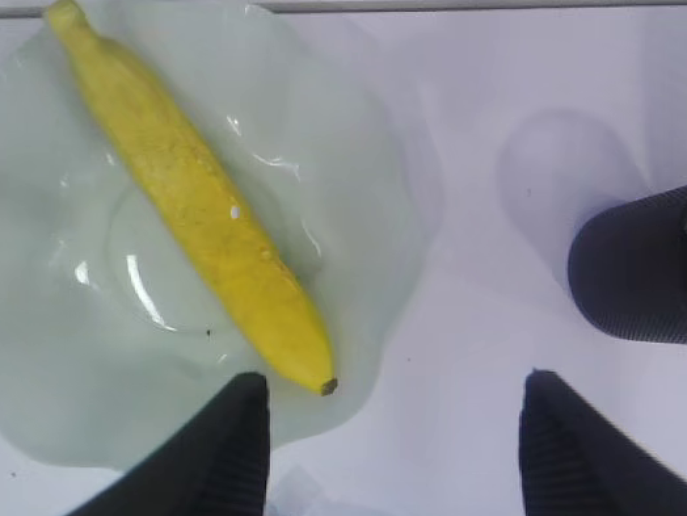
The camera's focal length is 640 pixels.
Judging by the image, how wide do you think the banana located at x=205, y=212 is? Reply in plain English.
The estimated width of the banana located at x=205, y=212 is 4 cm.
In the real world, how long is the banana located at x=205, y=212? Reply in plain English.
The estimated length of the banana located at x=205, y=212 is 22 cm.
